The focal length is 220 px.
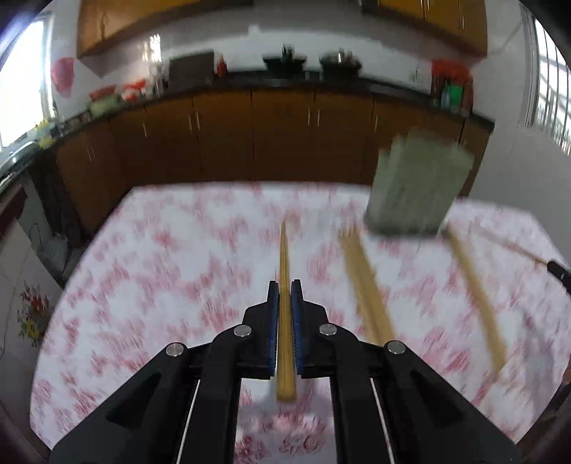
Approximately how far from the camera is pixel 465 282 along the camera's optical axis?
231 millimetres

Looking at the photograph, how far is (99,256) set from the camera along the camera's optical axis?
0.807 ft

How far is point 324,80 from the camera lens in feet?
3.66

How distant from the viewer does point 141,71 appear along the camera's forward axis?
129.0 cm

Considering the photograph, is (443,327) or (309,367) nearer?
(309,367)

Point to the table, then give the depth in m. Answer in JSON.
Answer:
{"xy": [160, 257], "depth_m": 0.257}

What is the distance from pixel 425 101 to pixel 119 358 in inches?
81.32

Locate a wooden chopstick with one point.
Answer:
(284, 250)

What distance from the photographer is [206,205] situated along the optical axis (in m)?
0.35

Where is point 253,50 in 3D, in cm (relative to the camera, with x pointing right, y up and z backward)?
(-24.8, 143.1, -128.9)

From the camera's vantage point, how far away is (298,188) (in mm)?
389

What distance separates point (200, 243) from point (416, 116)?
151.9cm

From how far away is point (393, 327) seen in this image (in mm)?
194

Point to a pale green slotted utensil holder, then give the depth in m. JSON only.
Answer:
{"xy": [417, 182], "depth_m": 0.232}

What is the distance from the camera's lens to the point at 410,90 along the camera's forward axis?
1424 mm

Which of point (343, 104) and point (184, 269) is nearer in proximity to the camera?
point (184, 269)

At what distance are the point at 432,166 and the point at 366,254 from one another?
0.14 m

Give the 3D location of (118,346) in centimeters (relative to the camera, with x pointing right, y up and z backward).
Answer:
(-17.5, -12.1, -15.8)

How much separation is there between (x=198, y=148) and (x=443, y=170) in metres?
1.43

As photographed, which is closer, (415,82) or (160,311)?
(160,311)
